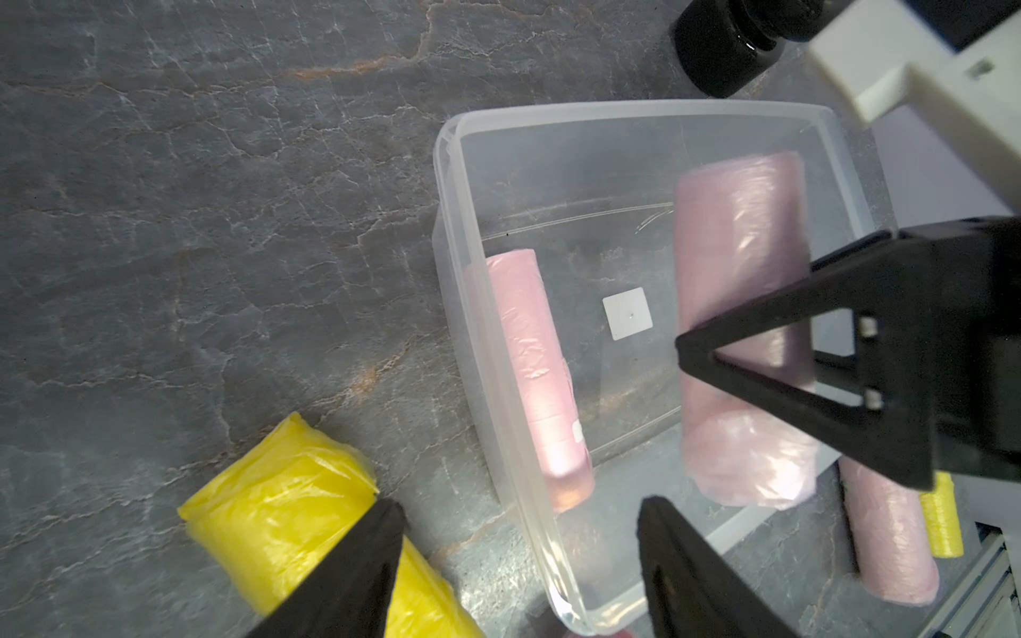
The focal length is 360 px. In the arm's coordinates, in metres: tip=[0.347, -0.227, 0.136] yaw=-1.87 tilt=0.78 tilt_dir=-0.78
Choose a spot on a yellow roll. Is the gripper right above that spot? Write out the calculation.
Yellow roll: at (287, 514)
Going straight down, the gripper lands at: (425, 452)
Offset right in the picture ~ -0.059 m
Offset up in the picture ~ -0.011 m
Picture right, in the arm's axes = (cos(yaw), sin(yaw)) = (cos(-1.87), sin(-1.87)) = (-0.295, -0.956)
Picture up, in the arm's axes = (-sin(yaw), cos(yaw)) = (0.956, -0.295)
Move = offset right * picture right + offset up * picture up = -0.059 * (-0.295, -0.956) + (-0.011) * (0.956, -0.295) = (0.007, 0.060) m
Target = tip + move = (0.347, -0.227) + (0.007, 0.060) = (0.354, -0.167) m
Length of the move = sqrt(0.007**2 + 0.060**2) = 0.060 m
Lined up (within 0.02 m)? 0.060 >= 0.02, so no
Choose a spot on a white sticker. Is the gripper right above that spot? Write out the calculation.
White sticker: at (626, 312)
Going straight down, the gripper lands at: (425, 452)
Offset right in the picture ~ 0.146 m
Offset up in the picture ~ 0.086 m
Picture right, in the arm's axes = (cos(yaw), sin(yaw)) = (cos(-1.87), sin(-1.87)) = (-0.295, -0.956)
Picture up, in the arm's axes = (-sin(yaw), cos(yaw)) = (0.956, -0.295)
Move = offset right * picture right + offset up * picture up = 0.146 * (-0.295, -0.956) + 0.086 * (0.956, -0.295) = (0.039, -0.165) m
Target = tip + move = (0.347, -0.227) + (0.039, -0.165) = (0.386, -0.392) m
Length of the move = sqrt(0.039**2 + (-0.165)**2) = 0.170 m
Lined up (within 0.02 m)? 0.170 >= 0.02, so no
